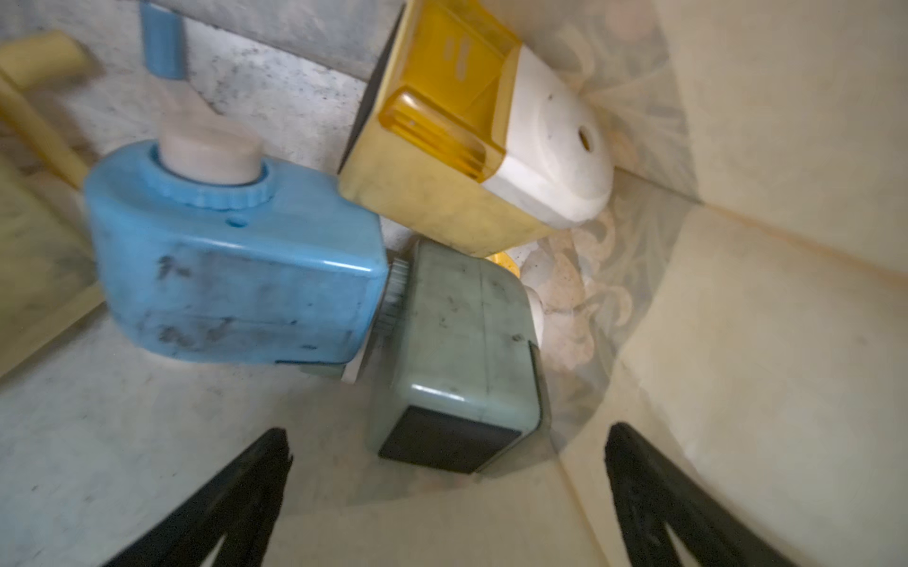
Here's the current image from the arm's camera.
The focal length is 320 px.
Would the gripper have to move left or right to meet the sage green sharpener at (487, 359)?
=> right
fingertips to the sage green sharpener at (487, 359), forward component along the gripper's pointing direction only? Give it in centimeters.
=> 3.7cm
